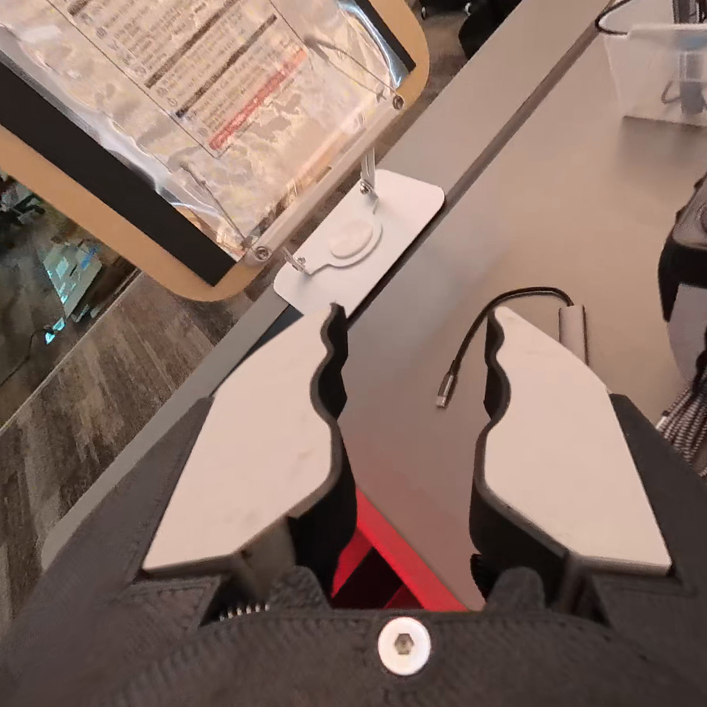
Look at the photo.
estimated depth of the spot at (389, 247) (inches) = 21
the small metal plug @ (448, 390) observed depth (inches) = 15
point-to-point distance the spot at (371, 357)–the small metal plug @ (448, 390) (inches) = 4
depth to the smooth pale grey counter @ (518, 169) (inches) = 19
the spot at (11, 321) depth value (inches) = 142
lens-to-spot at (371, 357) distance (inches) = 18
the spot at (321, 551) observed depth (inches) = 3
distance from camera to the spot at (571, 355) (inches) = 4
